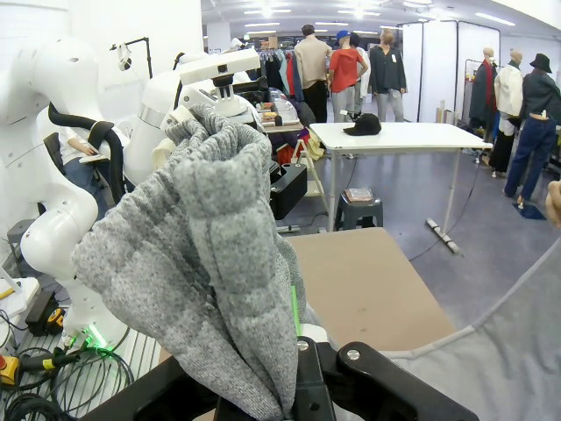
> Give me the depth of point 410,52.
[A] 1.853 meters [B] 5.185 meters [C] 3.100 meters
B
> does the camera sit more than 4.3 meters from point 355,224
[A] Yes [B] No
B
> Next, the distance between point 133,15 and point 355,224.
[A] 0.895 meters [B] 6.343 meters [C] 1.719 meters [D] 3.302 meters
D
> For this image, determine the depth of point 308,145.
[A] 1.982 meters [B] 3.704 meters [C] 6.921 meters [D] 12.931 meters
B
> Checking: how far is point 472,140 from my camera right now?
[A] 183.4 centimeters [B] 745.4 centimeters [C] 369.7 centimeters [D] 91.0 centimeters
A
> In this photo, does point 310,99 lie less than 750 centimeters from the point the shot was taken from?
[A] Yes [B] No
A
